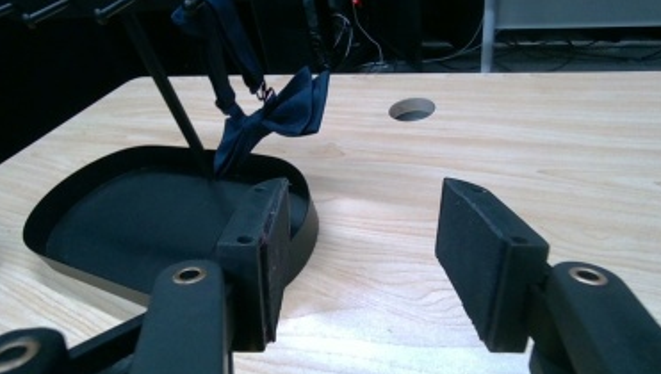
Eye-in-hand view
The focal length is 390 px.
<question>quick check: the surface at (419, 241) or the surface at (405, 65) closer to cam?
a: the surface at (405, 65)
b: the surface at (419, 241)</question>
<answer>b: the surface at (419, 241)</answer>
<question>What's the depth of the surface at (123, 196) in this frame?
a: 123 mm
b: 225 mm
c: 410 mm</question>
<answer>c: 410 mm</answer>
<question>I want to know how far the surface at (48, 195) is from the camera.
a: 393 mm
b: 226 mm</question>
<answer>a: 393 mm</answer>
